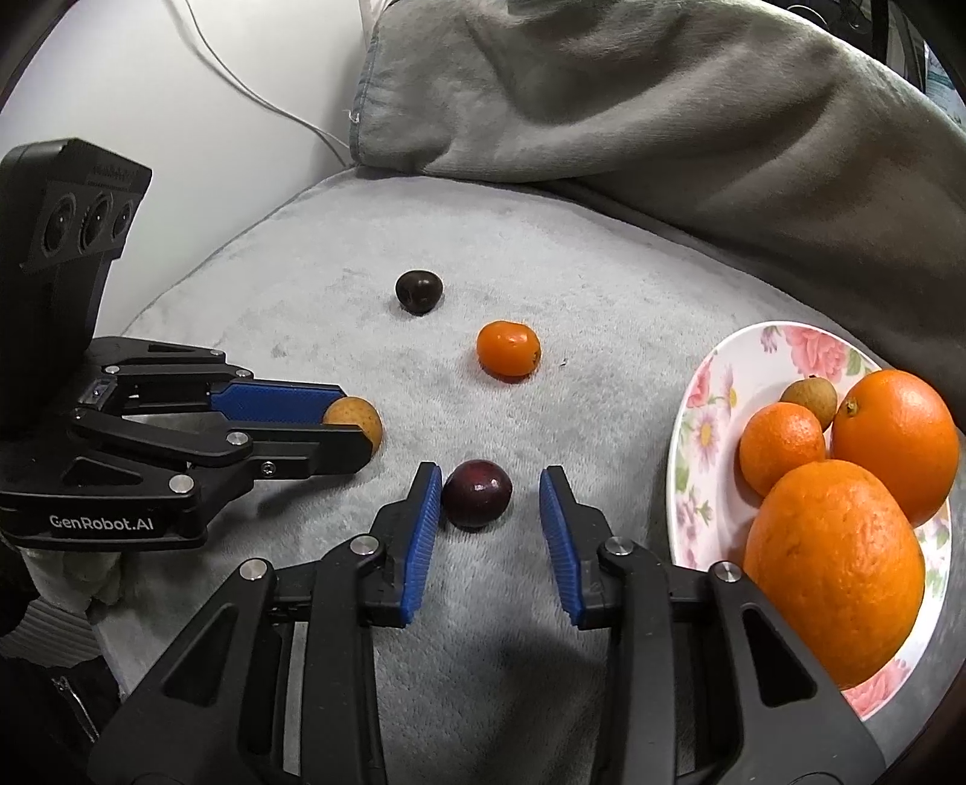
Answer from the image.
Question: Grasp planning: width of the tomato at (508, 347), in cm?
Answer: 2.8 centimeters

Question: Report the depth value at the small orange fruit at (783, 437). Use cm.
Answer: 9.6 centimeters

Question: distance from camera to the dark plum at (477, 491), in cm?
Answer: 11.5 centimeters

